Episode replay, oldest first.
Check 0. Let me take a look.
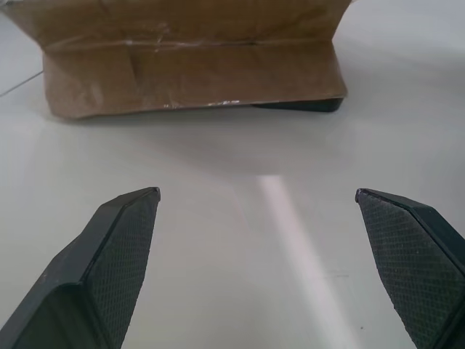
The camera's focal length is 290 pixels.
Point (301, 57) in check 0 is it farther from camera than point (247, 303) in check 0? Yes.
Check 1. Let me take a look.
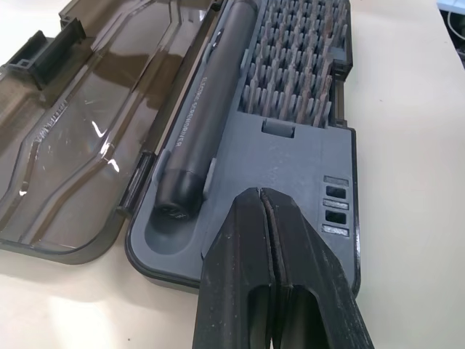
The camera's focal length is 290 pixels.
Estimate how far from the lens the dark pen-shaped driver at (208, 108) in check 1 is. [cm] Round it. 12 centimeters.
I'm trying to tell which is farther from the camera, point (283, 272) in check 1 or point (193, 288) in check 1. Point (193, 288) in check 1.
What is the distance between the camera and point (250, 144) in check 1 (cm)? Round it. 12 centimeters.
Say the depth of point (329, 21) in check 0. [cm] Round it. 20 centimeters.
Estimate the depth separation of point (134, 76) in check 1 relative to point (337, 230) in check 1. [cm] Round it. 5 centimeters.
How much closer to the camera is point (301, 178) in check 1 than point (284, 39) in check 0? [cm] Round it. 10 centimeters.
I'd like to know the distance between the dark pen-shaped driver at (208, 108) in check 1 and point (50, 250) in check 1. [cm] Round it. 8 centimeters.
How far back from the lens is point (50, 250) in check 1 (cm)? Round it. 10 centimeters.
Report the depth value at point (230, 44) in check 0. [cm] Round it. 20 centimeters.
